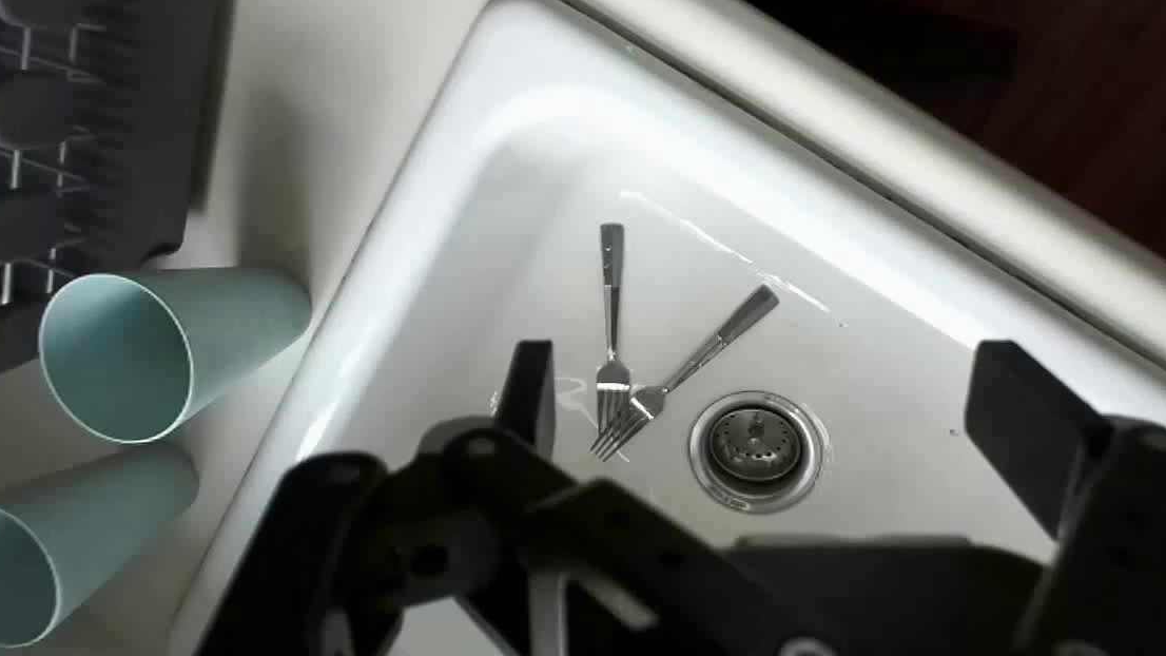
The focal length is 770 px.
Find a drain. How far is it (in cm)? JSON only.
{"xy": [755, 441], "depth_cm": 68.0}
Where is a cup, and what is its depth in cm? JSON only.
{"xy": [155, 335], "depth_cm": 45.1}
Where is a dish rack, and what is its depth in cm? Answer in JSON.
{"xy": [128, 58], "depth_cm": 47.5}
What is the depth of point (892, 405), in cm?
64.4
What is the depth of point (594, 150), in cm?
60.3
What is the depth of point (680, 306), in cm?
65.3
